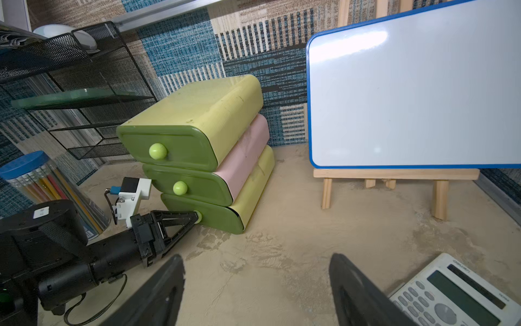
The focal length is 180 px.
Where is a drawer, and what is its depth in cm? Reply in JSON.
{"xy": [185, 132], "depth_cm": 24.8}
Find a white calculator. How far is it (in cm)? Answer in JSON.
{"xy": [445, 295], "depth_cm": 22.7}
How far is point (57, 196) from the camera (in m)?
0.385
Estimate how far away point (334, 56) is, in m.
0.294
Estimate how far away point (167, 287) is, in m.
0.079
